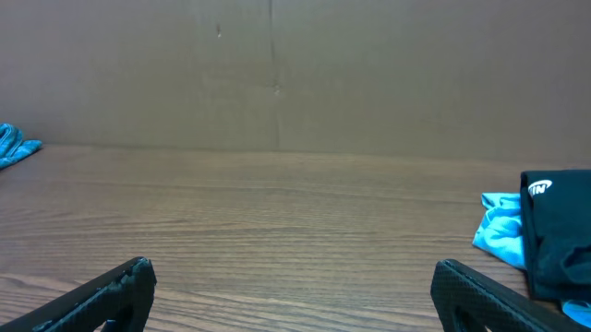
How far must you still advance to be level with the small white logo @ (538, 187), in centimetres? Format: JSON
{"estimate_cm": 23.5}
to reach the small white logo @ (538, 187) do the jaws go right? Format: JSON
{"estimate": true}
